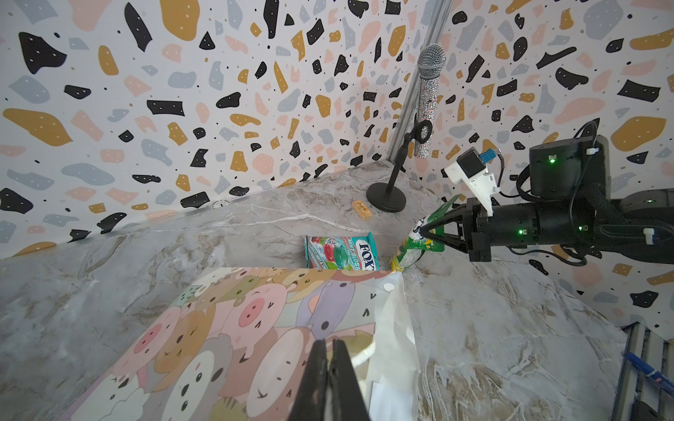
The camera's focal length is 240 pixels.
<question>How far from the camera would you say the point at (184,162) is?
[A] 0.334 m
[B] 0.695 m
[C] 0.482 m</question>
<answer>C</answer>
<question>depth of the point at (355,199)
[A] 0.920 m
[B] 0.654 m</question>
<answer>B</answer>
<question>Does the gap between the lens and the point at (503,267) exceed 0.25 m?
[A] No
[B] Yes</question>
<answer>B</answer>
<question>Tell me how far into the scene the point at (272,234) sits, measured from the camera.
[A] 0.141 m
[B] 0.334 m
[C] 0.217 m
[D] 0.515 m</question>
<answer>D</answer>
<question>i need the depth for the point at (187,22)
[A] 0.638 m
[B] 0.366 m</question>
<answer>B</answer>
<question>How far does the point at (105,277) lie from the point of view of this shot?
[A] 0.387 m
[B] 0.179 m
[C] 0.083 m</question>
<answer>A</answer>
<question>The point at (210,39) — depth?
[A] 0.394 m
[B] 0.179 m</question>
<answer>A</answer>
